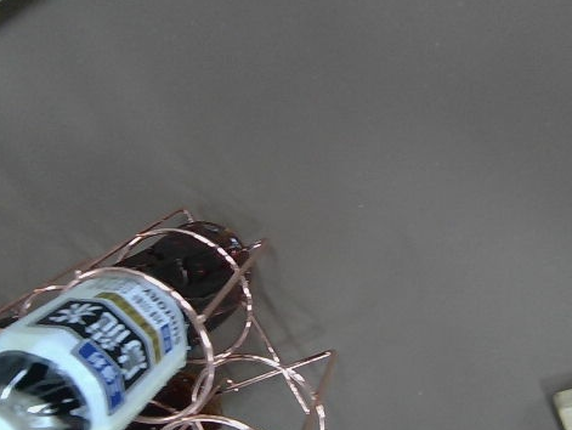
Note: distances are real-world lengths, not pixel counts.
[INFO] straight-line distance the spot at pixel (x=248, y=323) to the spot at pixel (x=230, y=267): 62 mm.
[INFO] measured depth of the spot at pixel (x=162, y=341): 251 mm.
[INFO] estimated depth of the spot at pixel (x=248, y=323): 389 mm.
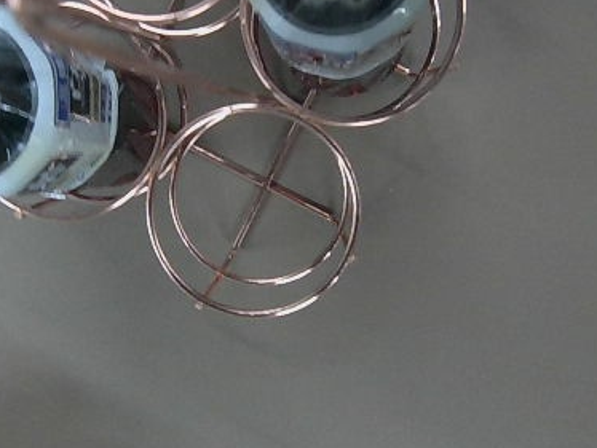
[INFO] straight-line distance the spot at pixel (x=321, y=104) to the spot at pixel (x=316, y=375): 153 mm.
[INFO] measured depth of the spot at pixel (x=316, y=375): 426 mm.
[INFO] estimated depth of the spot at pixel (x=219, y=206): 411 mm.
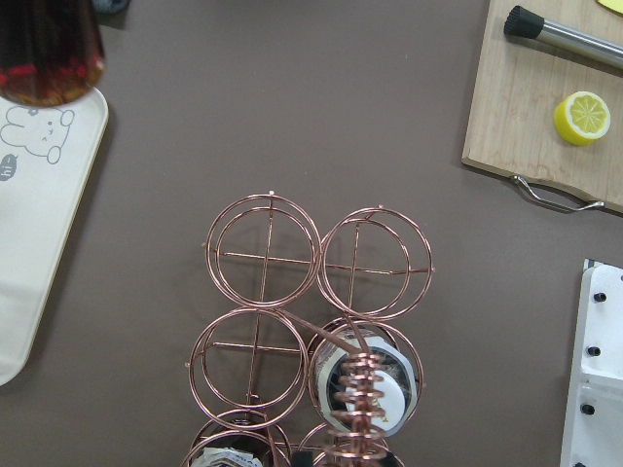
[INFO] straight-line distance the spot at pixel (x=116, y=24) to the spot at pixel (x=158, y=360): 360 mm.
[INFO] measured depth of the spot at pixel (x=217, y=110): 490 mm.
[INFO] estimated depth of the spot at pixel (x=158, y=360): 435 mm.
